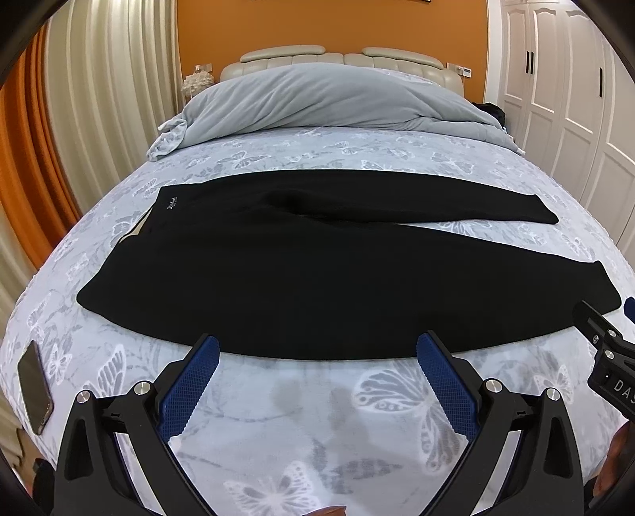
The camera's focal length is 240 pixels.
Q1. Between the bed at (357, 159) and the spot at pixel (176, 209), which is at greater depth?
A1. Farther: the bed at (357, 159)

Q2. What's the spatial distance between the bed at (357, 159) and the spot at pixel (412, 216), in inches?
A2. Best guess: 11.4 in.

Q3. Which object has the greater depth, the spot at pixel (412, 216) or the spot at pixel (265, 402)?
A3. That would be the spot at pixel (412, 216).

